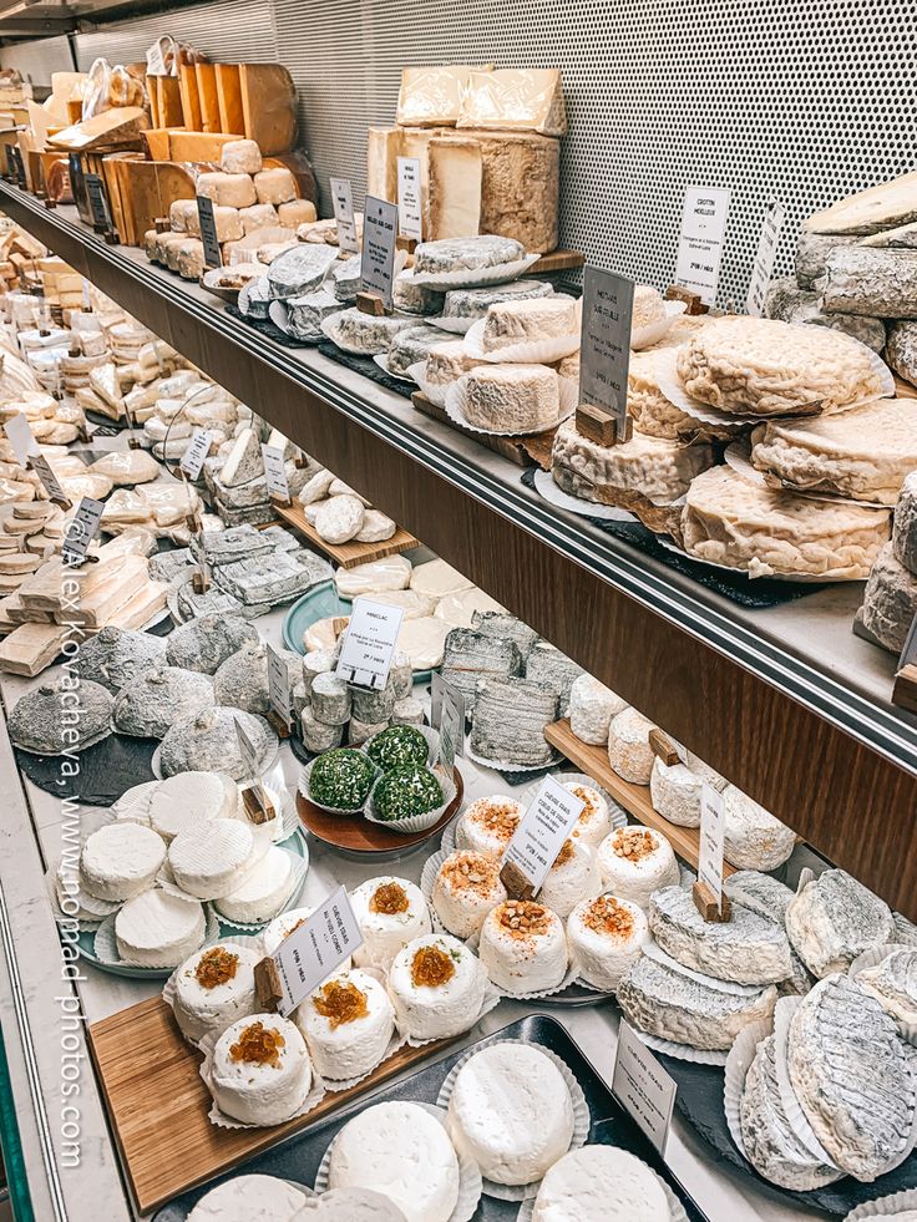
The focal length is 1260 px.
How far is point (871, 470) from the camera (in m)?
0.516
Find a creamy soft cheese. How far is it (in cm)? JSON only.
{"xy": [511, 1113], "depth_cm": 80.3}
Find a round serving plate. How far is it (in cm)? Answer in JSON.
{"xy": [370, 833], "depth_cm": 103.6}
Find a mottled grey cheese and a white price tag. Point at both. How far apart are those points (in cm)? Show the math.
Mottled grey cheese: at (689, 1005), depth ≈ 82.6 cm
White price tag: at (317, 949), depth ≈ 83.9 cm
Difference in the image plane ≈ 24.8 cm
Depth difference = 83.9 - 82.6 = 1.3 cm
Distance = √(difference in the image plane² + depth difference²) = √(24.8² + 1.3²) = 24.8 cm
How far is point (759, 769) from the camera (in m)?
0.497
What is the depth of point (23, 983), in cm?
91.8
